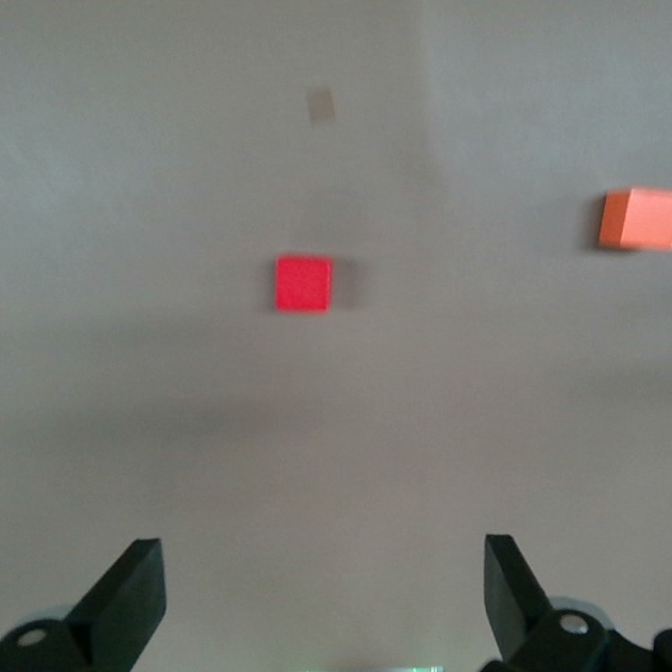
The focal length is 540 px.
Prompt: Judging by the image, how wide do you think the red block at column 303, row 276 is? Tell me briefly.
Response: The red block at column 303, row 276 is approximately 4.9 centimeters in width.

